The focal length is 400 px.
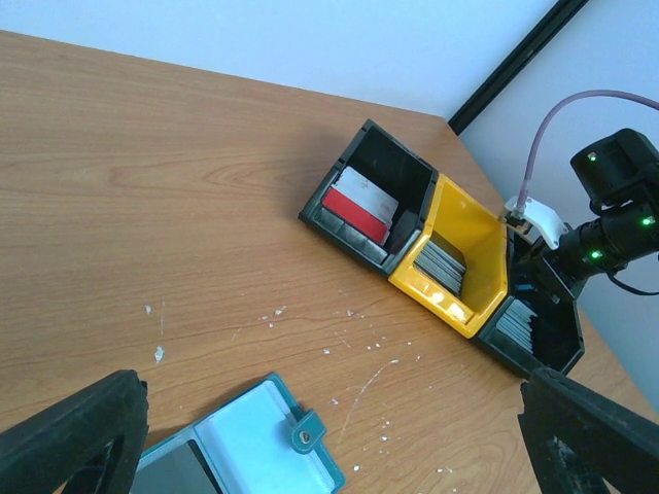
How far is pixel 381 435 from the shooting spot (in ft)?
1.186

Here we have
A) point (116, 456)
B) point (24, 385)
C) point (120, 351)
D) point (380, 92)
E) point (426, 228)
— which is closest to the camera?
point (116, 456)

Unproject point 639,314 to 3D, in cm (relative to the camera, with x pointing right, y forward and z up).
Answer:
(51.8, 65.8, -10.9)

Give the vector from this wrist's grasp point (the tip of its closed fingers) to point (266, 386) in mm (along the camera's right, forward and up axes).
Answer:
(-49, 227, -76)

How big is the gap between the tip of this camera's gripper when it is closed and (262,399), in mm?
239

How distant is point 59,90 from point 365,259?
14.33 inches

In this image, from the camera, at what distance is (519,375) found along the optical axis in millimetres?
478

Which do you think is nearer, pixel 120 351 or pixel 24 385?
pixel 24 385

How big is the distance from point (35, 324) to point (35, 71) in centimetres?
28.3

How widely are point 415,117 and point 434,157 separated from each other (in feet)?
0.382

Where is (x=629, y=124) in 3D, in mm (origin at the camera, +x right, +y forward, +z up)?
(504, 662, 207)

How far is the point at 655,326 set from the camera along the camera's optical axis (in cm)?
64.4

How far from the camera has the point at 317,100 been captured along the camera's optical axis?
0.656 m

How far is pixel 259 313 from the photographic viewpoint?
0.372 metres

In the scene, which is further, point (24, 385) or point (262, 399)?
point (262, 399)

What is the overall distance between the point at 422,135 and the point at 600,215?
39.7 cm

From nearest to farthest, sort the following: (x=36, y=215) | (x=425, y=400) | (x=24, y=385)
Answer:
1. (x=24, y=385)
2. (x=36, y=215)
3. (x=425, y=400)

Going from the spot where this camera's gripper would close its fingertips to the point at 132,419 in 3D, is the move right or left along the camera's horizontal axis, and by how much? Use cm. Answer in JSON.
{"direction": "left", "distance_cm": 4.5}

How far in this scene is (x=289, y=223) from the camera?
0.459 m

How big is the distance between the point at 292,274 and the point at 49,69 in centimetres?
33.4

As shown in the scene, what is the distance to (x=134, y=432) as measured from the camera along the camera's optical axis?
0.091 m

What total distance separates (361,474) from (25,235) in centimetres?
33.0

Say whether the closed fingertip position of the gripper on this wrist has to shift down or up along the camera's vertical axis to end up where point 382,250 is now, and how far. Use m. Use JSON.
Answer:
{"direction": "up", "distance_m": 0.032}

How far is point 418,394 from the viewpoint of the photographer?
409 mm

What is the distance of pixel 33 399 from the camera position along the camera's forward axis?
25.4 centimetres

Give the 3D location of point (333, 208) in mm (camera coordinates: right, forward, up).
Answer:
(8, 477, 47)

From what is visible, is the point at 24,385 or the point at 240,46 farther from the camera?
the point at 240,46
